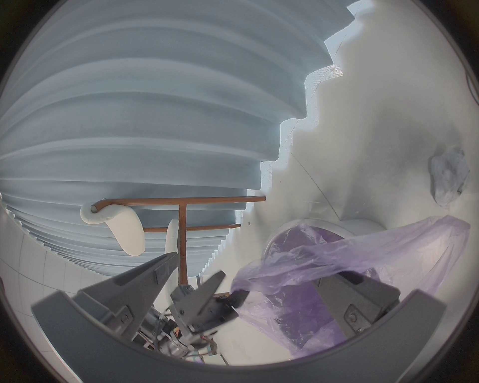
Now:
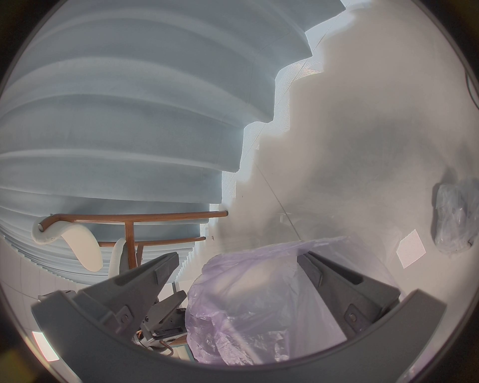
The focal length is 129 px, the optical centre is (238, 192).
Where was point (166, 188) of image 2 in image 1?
[215, 175]
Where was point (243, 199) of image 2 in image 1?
[281, 184]
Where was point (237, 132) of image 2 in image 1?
[275, 127]
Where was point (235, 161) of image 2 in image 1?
[275, 151]
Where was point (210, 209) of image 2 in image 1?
[248, 194]
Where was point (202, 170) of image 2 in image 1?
[244, 160]
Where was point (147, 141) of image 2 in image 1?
[208, 133]
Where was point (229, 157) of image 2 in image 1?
[270, 148]
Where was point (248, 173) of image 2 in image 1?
[285, 162]
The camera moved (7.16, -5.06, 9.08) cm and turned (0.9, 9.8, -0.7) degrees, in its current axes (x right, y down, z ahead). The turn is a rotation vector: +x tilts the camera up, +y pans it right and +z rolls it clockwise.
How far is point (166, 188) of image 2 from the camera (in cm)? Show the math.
In image 1: (215, 175)
Lens distortion: too large to triangulate
Depth by eye ≈ 43.0 cm
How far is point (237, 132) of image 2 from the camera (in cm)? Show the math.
In image 1: (275, 127)
Lens distortion: too large to triangulate
Depth by eye ≈ 41.8 cm
